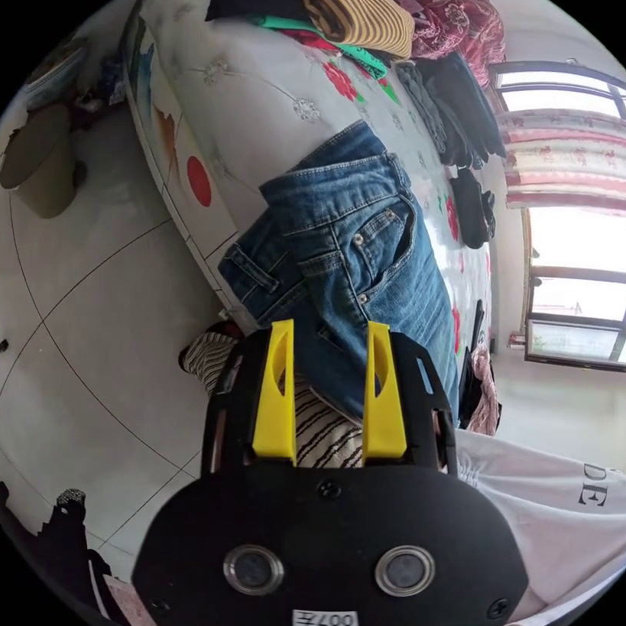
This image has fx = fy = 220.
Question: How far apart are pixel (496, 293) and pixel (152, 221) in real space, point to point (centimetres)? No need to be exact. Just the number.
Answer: 301

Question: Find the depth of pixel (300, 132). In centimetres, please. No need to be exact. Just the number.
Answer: 19

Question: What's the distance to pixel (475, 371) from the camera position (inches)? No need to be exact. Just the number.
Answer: 37

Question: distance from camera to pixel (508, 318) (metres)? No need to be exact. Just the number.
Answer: 1.90

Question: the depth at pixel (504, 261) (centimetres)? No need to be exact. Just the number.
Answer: 162

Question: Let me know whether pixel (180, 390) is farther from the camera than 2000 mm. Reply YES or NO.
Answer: NO

